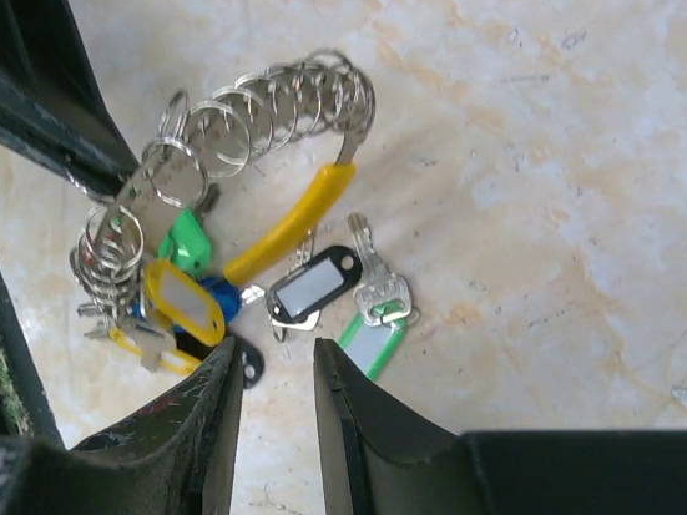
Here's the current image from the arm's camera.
After img = np.flipud(img), which side of the yellow-tagged key near 175,294 is the green-tagged key near 369,346 on, right or left?
Right
Is the strip of image to the left of the yellow-tagged key near 175,294 narrower than the strip to its right?
Yes
